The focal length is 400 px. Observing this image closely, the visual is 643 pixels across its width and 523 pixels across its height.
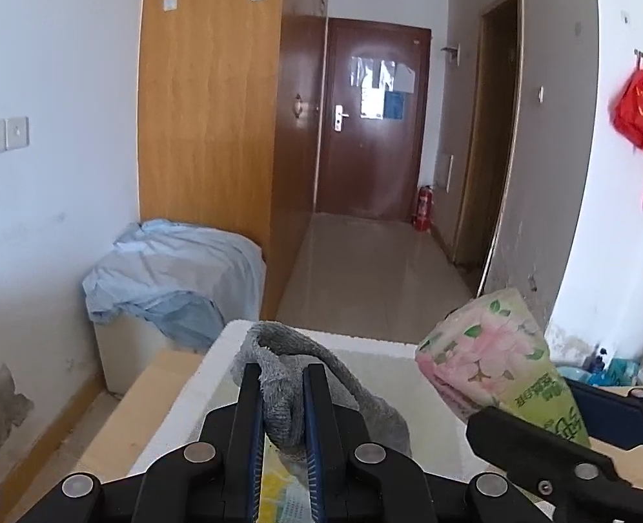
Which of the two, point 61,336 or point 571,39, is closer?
point 61,336

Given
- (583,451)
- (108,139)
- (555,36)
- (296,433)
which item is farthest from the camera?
(555,36)

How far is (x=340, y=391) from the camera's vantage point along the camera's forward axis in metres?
0.13

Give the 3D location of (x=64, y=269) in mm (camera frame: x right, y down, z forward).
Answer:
(-837, 20, 1107)

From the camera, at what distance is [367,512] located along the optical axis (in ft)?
0.22

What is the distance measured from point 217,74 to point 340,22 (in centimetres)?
269.2

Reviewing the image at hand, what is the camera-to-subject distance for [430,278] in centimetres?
279.1

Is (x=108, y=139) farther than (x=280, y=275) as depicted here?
No

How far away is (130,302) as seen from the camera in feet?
3.87

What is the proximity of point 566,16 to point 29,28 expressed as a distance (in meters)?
2.09

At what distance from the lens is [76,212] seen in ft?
3.74

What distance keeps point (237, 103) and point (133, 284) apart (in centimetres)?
78.3

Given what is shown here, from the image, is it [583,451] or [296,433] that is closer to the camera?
[583,451]

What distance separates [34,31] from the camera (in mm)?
756

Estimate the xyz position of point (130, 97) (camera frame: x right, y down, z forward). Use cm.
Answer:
(-74.7, -66.2, 136.0)

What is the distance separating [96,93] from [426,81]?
3.29 meters

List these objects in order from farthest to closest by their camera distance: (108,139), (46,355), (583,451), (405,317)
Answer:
(405,317) → (108,139) → (46,355) → (583,451)

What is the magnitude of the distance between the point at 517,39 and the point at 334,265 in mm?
2034

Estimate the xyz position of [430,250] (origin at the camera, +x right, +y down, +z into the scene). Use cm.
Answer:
(95.2, -9.8, 339.3)

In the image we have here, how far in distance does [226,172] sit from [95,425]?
3.629 ft

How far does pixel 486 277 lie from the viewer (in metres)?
2.37

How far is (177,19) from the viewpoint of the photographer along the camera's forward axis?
4.280 ft

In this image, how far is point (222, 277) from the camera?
51.53 inches
